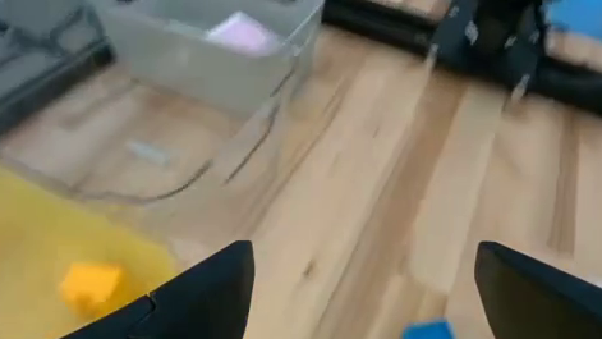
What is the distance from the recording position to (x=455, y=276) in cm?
30.7

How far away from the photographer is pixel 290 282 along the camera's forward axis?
0.986ft

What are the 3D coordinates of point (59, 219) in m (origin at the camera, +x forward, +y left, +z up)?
(0.286, 0.160, -0.034)

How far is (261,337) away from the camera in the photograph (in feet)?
0.896

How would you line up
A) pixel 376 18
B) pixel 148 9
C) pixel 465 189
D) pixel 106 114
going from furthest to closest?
pixel 376 18, pixel 148 9, pixel 106 114, pixel 465 189

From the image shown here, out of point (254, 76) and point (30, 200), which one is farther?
point (254, 76)

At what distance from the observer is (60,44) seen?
44.7 cm

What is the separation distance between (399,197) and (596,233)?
176mm

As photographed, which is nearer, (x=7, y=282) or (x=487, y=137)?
(x=7, y=282)

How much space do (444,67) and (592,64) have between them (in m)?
0.211

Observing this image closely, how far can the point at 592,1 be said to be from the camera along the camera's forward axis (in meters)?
2.351

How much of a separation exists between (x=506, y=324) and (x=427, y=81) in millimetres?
423

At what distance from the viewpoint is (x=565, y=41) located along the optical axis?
551 millimetres

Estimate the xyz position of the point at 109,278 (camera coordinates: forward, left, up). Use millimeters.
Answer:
(261, 118, -67)

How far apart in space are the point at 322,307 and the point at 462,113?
27.1 centimetres

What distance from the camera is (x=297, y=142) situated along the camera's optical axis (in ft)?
1.306

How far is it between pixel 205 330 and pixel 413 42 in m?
0.490

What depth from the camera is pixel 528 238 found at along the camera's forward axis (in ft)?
1.090

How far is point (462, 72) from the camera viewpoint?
18.82 inches

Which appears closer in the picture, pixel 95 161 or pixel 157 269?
pixel 157 269

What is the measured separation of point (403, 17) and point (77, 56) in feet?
1.247

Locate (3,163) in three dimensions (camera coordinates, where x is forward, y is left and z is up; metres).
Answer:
(0.364, 0.248, 0.005)

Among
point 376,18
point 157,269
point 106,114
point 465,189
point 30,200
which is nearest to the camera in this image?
point 157,269
